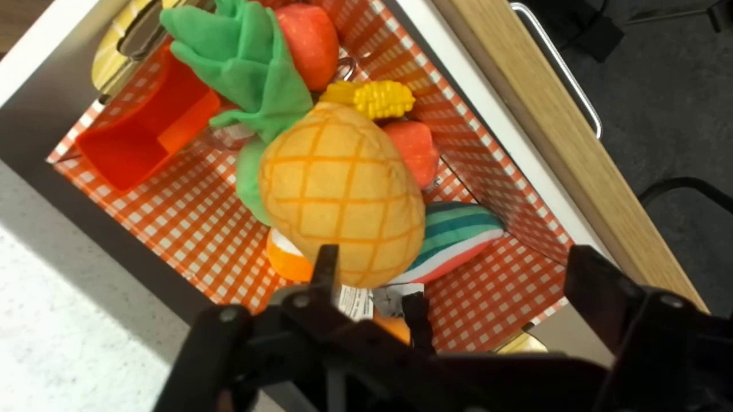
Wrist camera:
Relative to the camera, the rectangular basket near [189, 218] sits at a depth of 262mm.
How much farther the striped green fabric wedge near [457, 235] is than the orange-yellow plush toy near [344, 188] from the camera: 93mm.
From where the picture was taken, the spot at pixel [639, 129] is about 1042mm away.
